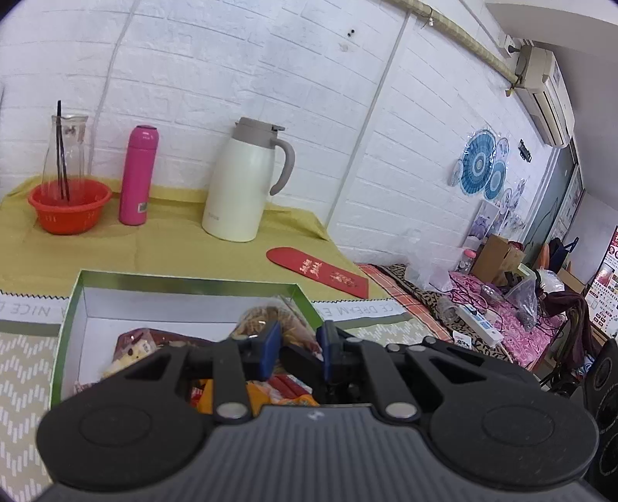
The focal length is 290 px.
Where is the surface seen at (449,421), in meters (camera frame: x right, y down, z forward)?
(0.029, 0.037, 0.052)

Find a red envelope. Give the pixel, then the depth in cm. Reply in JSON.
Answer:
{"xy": [318, 270], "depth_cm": 60.9}

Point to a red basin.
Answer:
[69,211]

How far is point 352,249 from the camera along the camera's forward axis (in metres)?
0.973

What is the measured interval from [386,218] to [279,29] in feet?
2.303

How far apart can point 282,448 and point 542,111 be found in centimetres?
173.1

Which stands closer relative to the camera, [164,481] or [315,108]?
[164,481]

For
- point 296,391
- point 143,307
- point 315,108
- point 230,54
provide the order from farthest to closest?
point 315,108 > point 230,54 > point 143,307 > point 296,391

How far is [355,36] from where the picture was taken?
0.594 meters

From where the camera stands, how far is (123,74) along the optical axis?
40.1cm

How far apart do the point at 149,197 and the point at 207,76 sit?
29.9 cm

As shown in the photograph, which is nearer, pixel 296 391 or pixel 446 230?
pixel 296 391

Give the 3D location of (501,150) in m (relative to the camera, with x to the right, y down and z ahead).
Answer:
(0.911, -0.533, 1.155)

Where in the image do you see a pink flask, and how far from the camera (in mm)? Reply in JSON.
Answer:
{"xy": [137, 176], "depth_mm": 460}

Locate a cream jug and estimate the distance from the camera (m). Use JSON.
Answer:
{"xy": [241, 181], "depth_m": 0.555}

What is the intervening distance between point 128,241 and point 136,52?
0.398 meters

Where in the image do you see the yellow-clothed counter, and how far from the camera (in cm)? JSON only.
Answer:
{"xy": [162, 239], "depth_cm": 49.8}

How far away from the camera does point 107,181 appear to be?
490 millimetres

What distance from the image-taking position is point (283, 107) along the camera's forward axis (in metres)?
0.624

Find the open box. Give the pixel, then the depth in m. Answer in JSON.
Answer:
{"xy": [185, 288], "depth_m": 0.308}

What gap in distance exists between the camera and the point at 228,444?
0.047m

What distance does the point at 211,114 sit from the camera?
0.552m

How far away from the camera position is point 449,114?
0.882m
